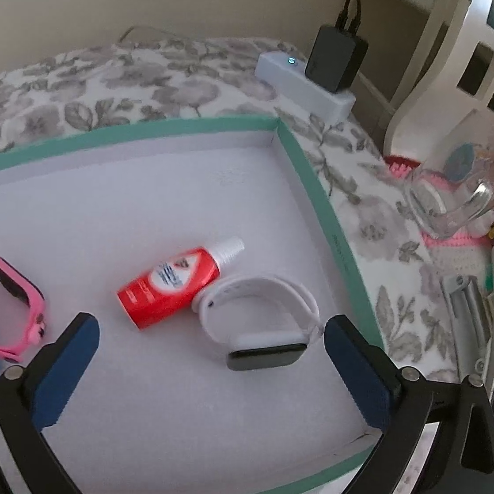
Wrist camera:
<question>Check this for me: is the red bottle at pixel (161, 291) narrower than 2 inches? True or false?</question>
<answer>true</answer>
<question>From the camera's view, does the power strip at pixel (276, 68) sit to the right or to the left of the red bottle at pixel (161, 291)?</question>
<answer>right</answer>
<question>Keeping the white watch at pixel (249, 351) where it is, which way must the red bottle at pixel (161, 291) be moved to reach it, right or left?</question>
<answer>right</answer>
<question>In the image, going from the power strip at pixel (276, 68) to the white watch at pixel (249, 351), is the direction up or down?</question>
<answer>down</answer>
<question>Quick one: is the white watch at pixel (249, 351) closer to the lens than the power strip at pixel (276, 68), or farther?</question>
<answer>closer</answer>
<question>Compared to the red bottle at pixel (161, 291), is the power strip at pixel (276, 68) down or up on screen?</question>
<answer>up</answer>
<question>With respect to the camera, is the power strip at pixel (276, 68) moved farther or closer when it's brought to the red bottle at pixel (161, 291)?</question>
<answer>closer</answer>
